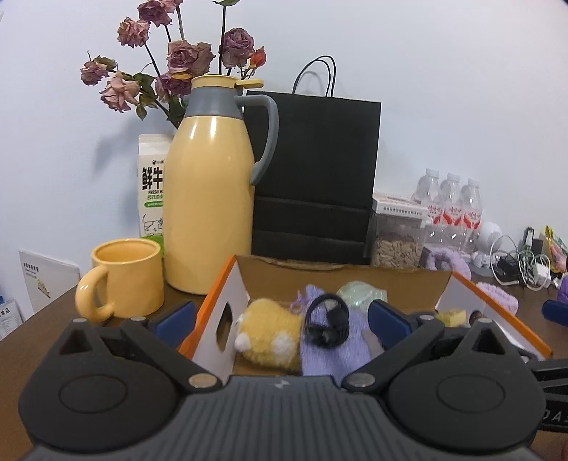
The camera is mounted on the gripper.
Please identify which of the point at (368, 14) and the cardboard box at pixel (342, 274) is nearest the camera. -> the cardboard box at pixel (342, 274)
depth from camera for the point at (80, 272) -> around 27 inches
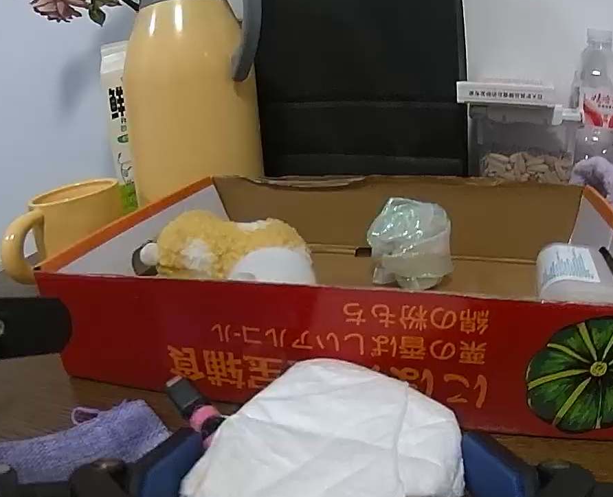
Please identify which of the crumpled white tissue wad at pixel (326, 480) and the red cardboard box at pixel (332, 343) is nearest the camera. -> the crumpled white tissue wad
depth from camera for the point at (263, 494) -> around 4 inches
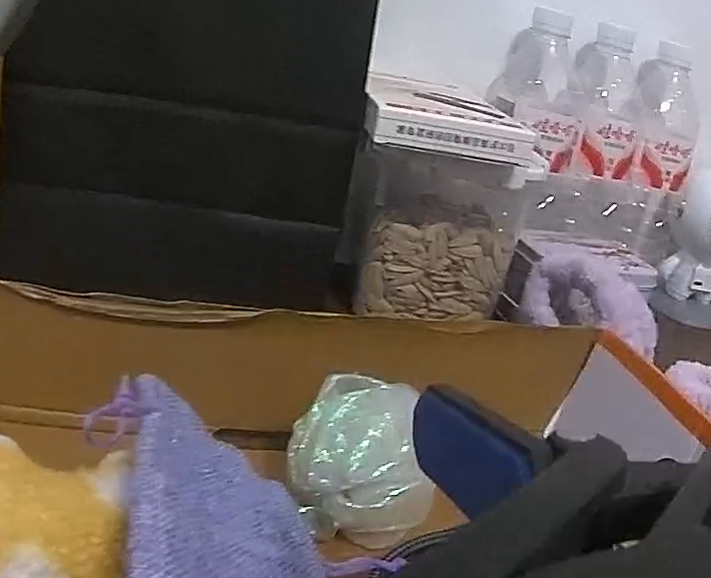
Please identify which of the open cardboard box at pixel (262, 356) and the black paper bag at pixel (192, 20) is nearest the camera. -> the open cardboard box
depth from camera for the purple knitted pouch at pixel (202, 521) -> around 7 inches
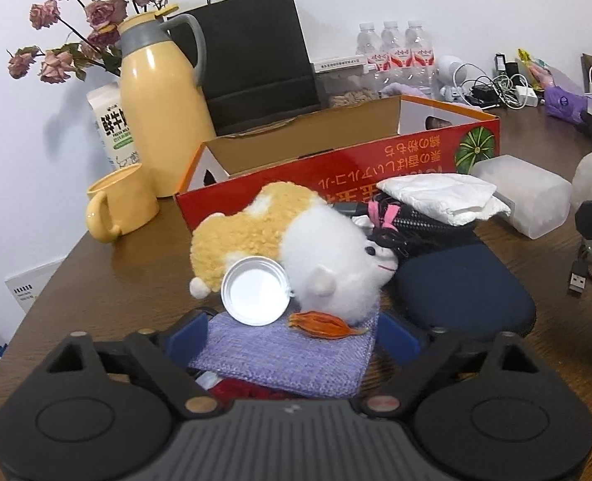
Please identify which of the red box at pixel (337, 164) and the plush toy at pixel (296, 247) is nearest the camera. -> the plush toy
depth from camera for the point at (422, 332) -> around 4 inches
